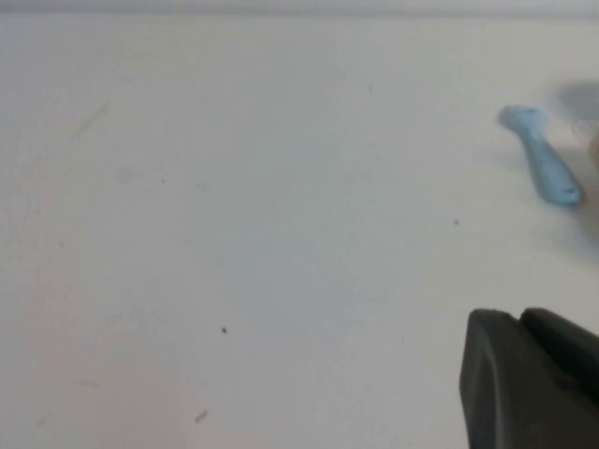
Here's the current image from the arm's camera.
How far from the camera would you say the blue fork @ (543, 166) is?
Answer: About 16.7 in.
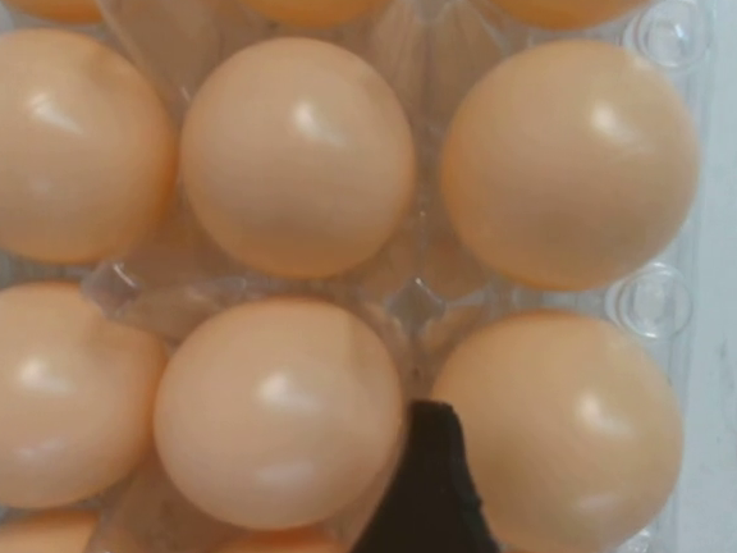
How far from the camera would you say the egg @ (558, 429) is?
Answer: About 4.9 in.
